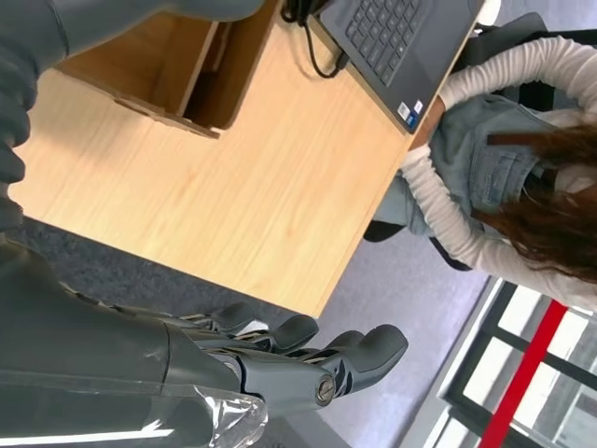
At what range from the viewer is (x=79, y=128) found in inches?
12.78

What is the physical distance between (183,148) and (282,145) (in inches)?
4.76

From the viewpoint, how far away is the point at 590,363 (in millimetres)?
2785

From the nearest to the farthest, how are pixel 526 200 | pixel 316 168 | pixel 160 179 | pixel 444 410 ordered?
1. pixel 160 179
2. pixel 316 168
3. pixel 526 200
4. pixel 444 410

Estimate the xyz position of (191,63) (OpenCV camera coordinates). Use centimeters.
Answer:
(-6.6, -9.8, 24.7)

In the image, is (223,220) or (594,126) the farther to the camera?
(594,126)

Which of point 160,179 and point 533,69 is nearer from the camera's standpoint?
point 160,179

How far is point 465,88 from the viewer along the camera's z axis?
2.603 ft

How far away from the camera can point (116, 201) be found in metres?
0.361

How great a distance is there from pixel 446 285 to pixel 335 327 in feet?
3.379

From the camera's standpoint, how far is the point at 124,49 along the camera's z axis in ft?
0.907

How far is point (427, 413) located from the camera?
121.69 inches

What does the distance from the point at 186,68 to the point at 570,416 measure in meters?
3.495

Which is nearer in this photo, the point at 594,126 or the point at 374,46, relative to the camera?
the point at 374,46

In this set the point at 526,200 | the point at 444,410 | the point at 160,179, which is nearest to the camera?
the point at 160,179

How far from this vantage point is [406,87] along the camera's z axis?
0.553 metres

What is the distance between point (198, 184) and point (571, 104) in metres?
0.720

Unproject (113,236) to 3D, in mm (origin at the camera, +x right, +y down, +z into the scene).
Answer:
(-172, 12, 370)

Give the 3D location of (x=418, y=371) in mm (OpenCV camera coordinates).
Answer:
(856, 1058, 2862)

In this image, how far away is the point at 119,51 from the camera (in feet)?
0.903

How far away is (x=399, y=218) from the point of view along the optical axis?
3.207 ft

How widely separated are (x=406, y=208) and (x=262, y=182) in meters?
0.572

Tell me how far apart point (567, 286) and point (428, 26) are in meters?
0.495
